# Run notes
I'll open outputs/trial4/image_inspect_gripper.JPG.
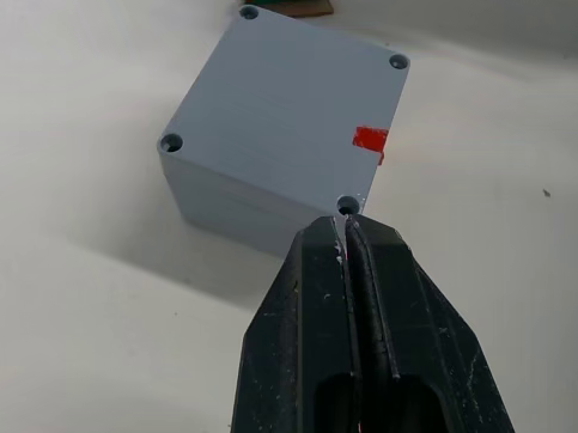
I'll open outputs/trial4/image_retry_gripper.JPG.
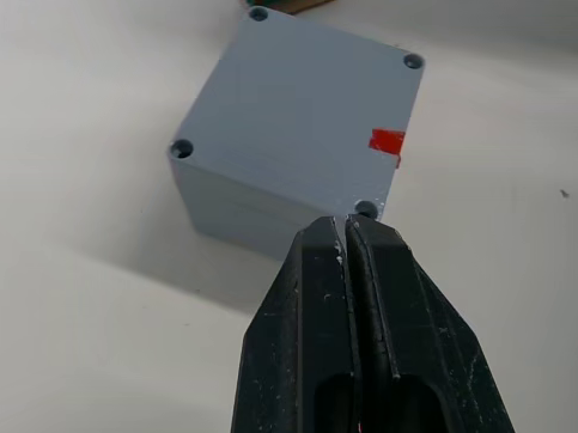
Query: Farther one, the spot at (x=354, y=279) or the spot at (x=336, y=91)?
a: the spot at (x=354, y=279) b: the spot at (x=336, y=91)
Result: b
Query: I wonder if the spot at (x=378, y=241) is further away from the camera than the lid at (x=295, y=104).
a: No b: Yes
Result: a
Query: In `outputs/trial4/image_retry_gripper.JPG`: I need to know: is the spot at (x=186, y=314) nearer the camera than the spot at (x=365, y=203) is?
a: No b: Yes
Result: a
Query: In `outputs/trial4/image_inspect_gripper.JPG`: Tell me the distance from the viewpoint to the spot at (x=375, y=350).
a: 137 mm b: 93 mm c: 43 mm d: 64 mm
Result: d
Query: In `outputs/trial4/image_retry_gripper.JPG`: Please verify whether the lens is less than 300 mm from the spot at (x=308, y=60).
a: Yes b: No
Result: a
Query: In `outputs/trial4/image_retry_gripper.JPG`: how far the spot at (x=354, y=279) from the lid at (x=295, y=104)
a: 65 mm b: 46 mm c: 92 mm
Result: c
